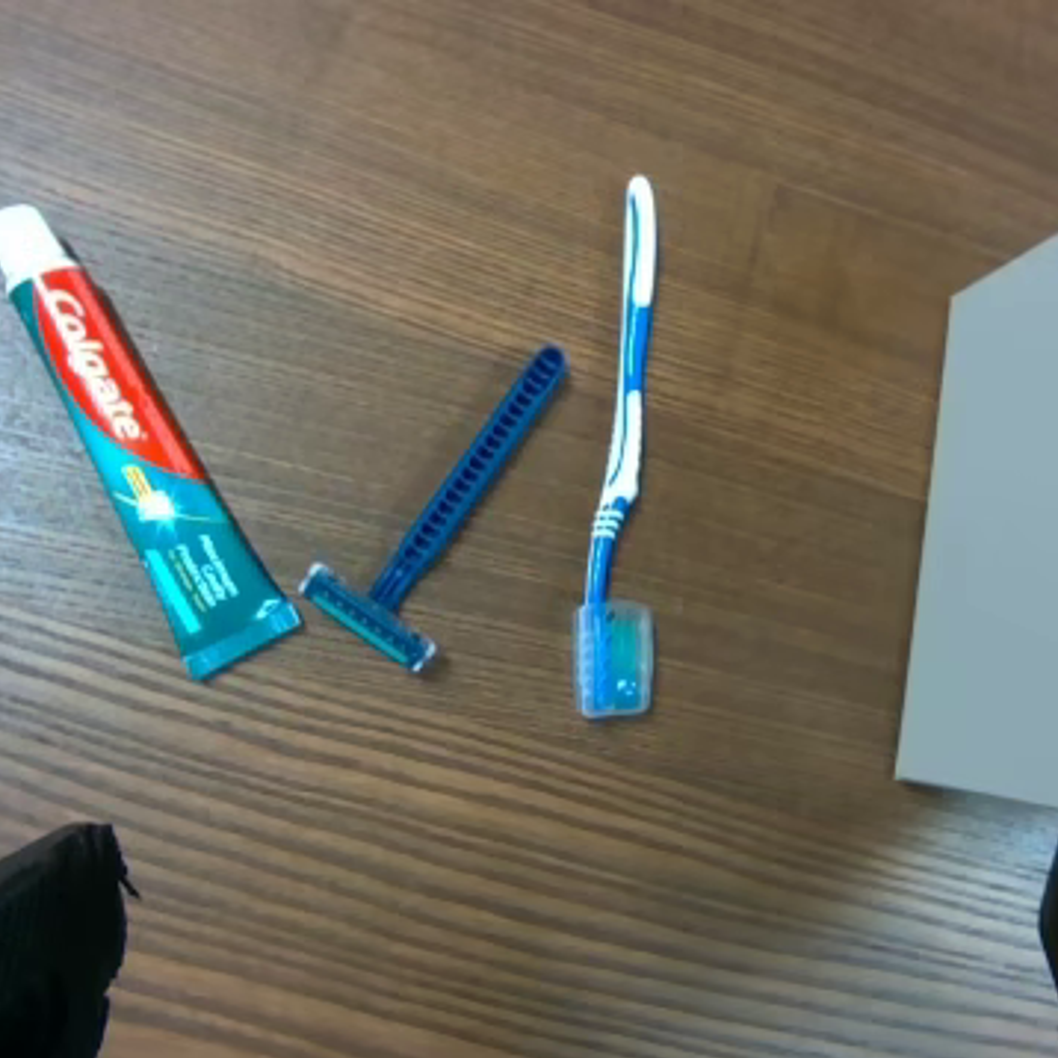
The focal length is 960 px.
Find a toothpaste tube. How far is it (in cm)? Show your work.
Position in the image: (229, 610)
Edges: (26, 207), (248, 651)
Apparent size = √((248 − 26)² + (651 − 207)²) = 496 px
Physical size ≈ 14.4 cm
Depth = focal length × physical size / apparent size = 960 × 14.4 / 496 = 27.9 cm
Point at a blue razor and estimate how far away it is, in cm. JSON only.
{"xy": [362, 610], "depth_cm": 29.1}
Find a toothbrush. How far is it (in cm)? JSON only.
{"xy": [610, 622], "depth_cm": 31.3}
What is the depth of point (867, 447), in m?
0.352
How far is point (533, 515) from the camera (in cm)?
31.7
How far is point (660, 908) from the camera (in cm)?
30.9
